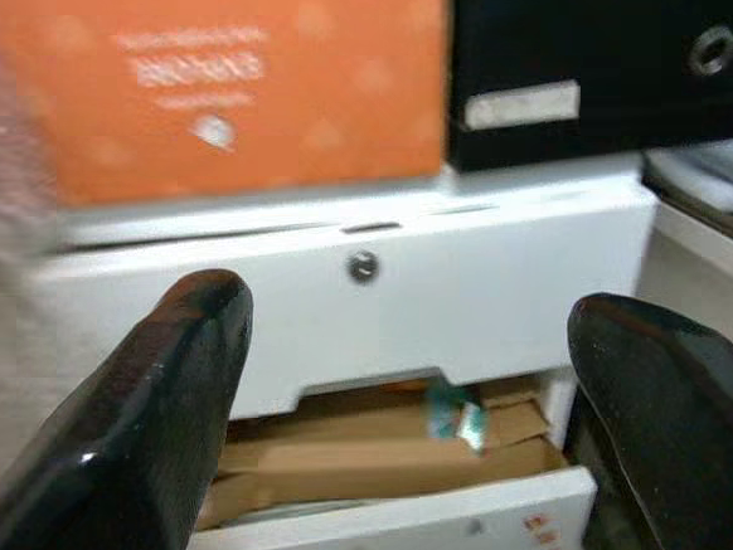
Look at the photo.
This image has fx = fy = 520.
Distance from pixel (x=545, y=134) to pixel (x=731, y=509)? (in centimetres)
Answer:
28.8 centimetres.
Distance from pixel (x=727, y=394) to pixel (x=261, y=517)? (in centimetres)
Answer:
49.5 centimetres.
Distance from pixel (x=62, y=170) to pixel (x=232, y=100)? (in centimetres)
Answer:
10.5 centimetres.
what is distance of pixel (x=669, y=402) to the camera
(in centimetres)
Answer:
6.9 centimetres.
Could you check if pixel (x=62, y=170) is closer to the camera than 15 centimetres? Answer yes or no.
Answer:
No.
